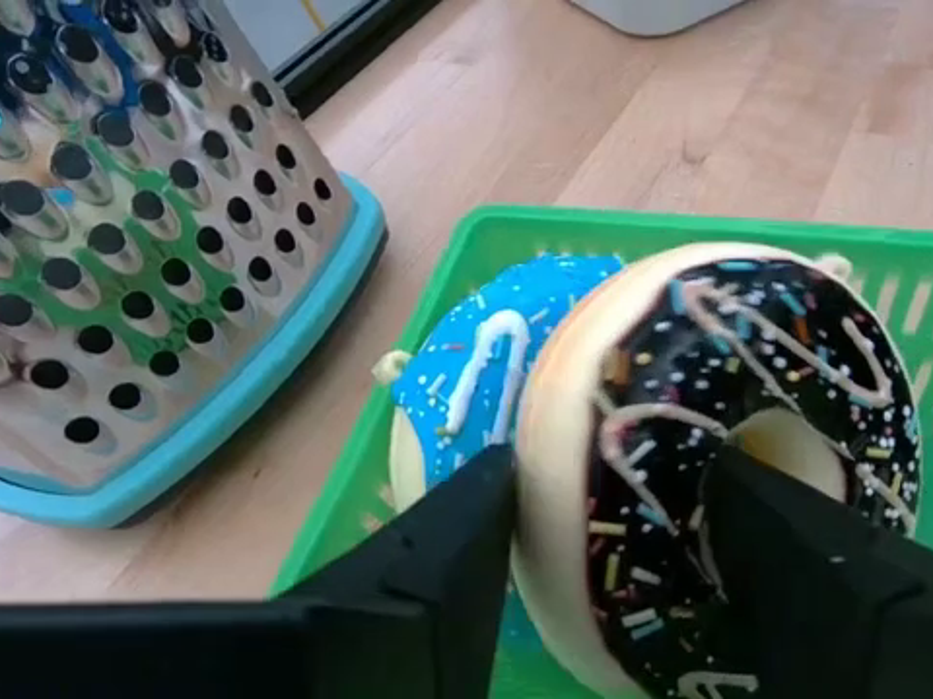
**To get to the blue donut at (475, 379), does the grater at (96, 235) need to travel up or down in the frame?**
Down

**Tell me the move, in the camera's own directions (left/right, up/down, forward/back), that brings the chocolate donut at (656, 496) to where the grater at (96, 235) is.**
0.122 m left, then 0.048 m up, then 0.061 m forward

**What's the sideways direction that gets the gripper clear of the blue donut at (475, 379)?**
Right

